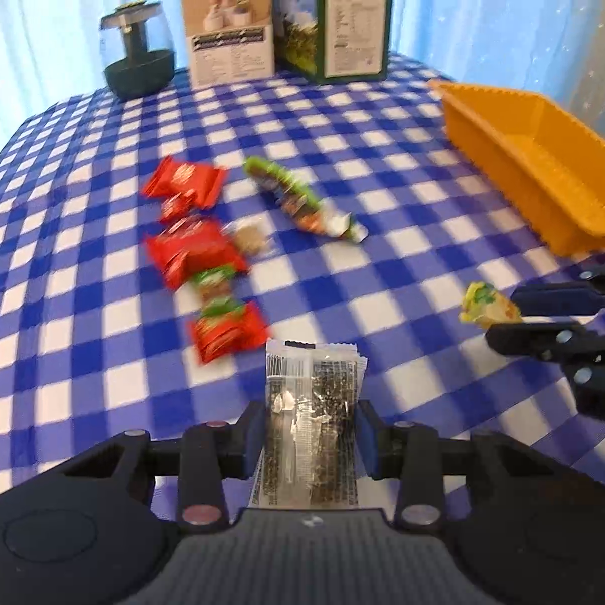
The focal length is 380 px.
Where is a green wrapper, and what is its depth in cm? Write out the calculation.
Location: (302, 203)
Edge pixels: (290, 219), (312, 190)
Apparent size = sqrt((312 - 290)^2 + (219 - 190)^2) = 36 px
True size ≈ 2.8 cm
Distance from the camera = focal length * true size / apparent size = 380 * 2.8 / 36 = 29.6 cm
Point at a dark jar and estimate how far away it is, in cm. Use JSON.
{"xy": [138, 59], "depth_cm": 45.4}
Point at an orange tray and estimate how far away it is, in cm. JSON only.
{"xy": [566, 181], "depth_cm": 36.5}
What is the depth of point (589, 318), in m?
0.244
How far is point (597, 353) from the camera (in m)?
0.116
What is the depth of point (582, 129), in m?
0.342
